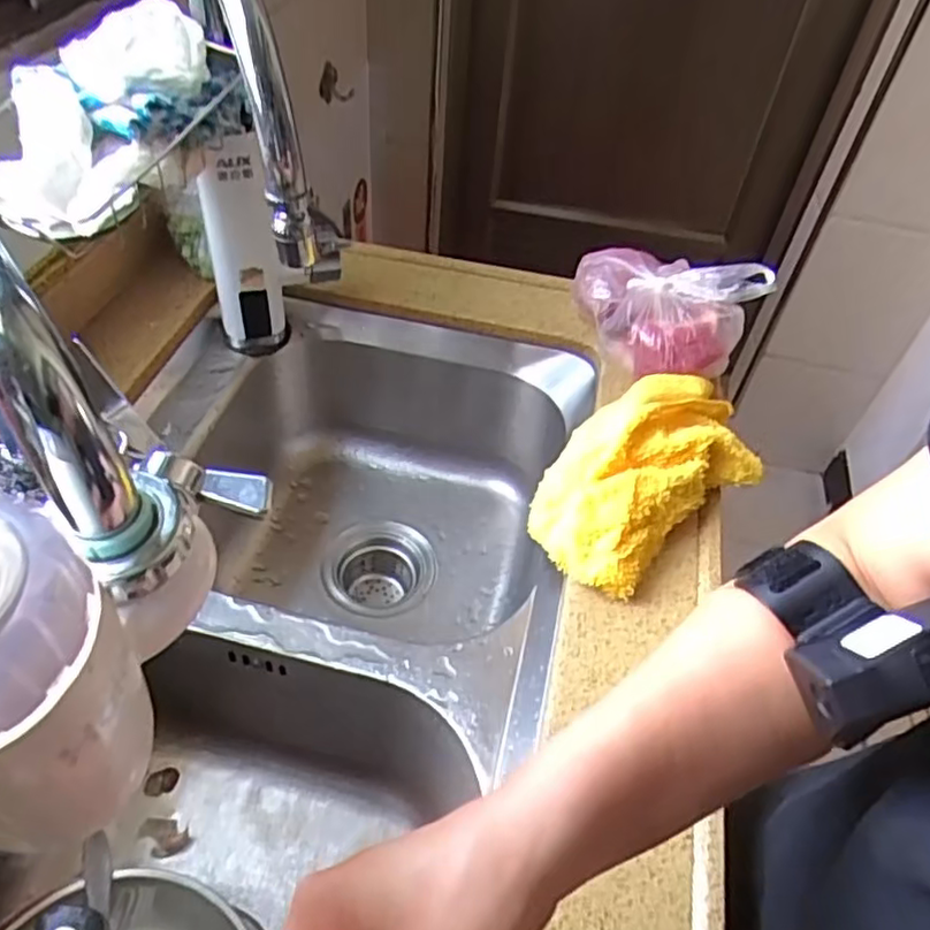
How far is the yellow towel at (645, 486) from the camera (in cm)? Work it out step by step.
Edge pixels: (550, 560), (728, 401)
Physical size ≈ 17.1 cm
Size in pixels = sqrt((728 - 550)^2 + (560 - 401)^2) = 239 px
Focal length ≈ 740 px
Distance from the camera = focal length * physical size / size in pixels = 740 * 17.1 / 239 = 52.9 cm
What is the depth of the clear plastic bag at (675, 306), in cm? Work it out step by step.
Edge pixels: (576, 267), (774, 289)
Physical size ≈ 17.2 cm
Size in pixels = sqrt((774 - 576)^2 + (289 - 267)^2) = 199 px
Distance from the camera = focal length * physical size / size in pixels = 740 * 17.2 / 199 = 64.0 cm
